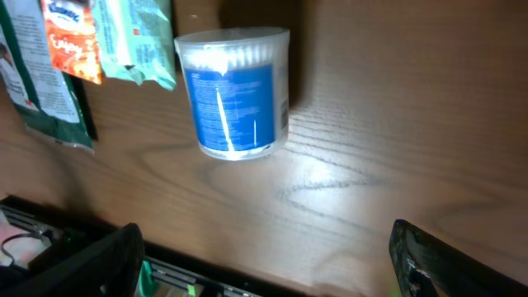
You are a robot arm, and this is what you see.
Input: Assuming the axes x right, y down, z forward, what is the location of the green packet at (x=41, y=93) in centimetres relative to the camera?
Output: (-26.2, -6.4, 31.6)
